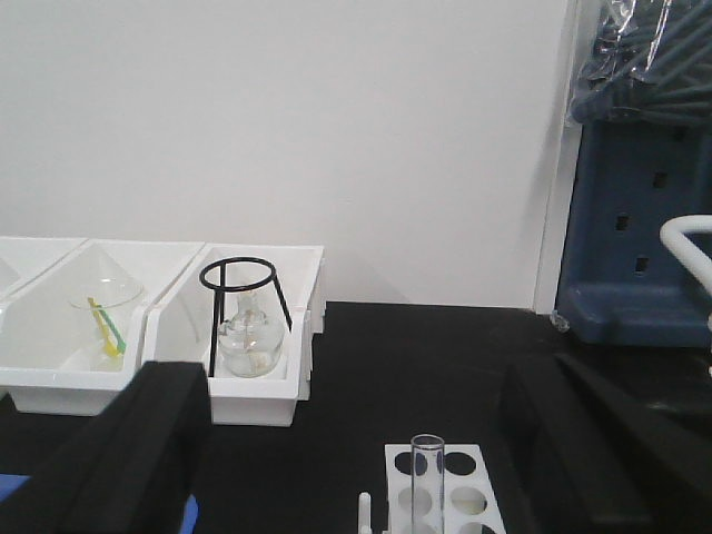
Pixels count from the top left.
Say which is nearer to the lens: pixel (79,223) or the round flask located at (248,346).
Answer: the round flask located at (248,346)
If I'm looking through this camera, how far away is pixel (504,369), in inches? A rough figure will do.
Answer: approximately 25 in
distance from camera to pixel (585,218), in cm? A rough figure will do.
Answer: approximately 70 cm
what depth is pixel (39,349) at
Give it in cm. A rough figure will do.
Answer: approximately 61 cm
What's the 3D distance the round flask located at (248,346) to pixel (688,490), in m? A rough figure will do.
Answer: approximately 0.57 m
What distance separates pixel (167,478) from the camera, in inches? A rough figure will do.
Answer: approximately 3 in
